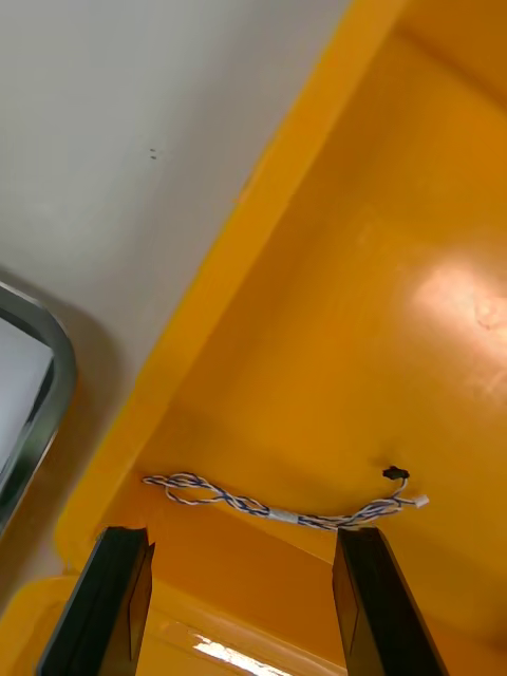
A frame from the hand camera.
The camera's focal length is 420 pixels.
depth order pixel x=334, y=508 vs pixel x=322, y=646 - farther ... pixel x=334, y=508
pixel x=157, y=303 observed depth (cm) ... 22.5
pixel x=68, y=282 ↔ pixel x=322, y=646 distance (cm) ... 23.0
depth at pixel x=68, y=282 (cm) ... 22.1
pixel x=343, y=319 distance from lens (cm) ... 22.8
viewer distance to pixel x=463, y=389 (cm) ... 23.8
